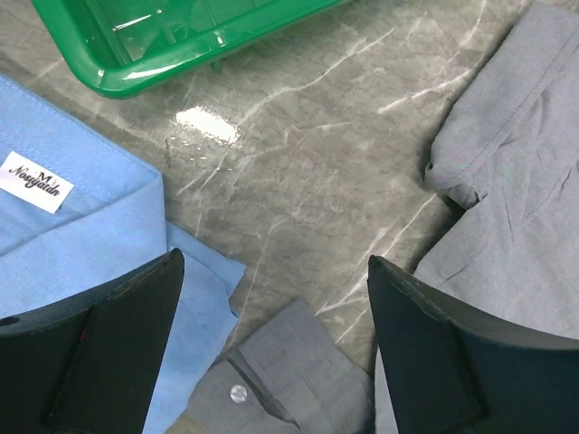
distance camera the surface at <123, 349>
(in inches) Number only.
4

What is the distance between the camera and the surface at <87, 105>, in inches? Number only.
8

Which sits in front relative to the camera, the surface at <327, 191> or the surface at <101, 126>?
surface at <101, 126>

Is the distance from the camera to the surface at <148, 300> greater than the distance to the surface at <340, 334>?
No

